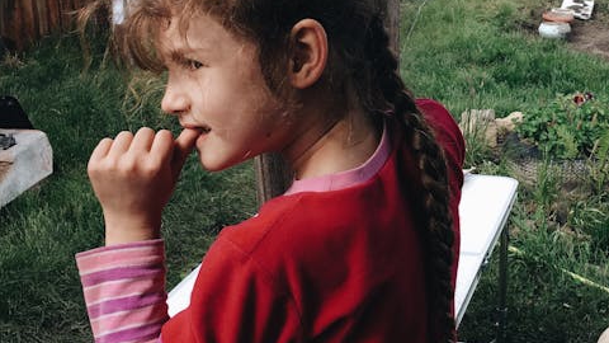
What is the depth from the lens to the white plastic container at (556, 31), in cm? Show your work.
Edges: (537, 29), (571, 31)
Actual span parallel to the image plane ≈ 35.5 cm
Apparent span = √((571 - 537)² + (31 - 29)²) = 34 px
Focal length ≈ 940 px
Depth = focal length × actual span / apparent span = 940 × 35.5 / 34 = 981.5 cm
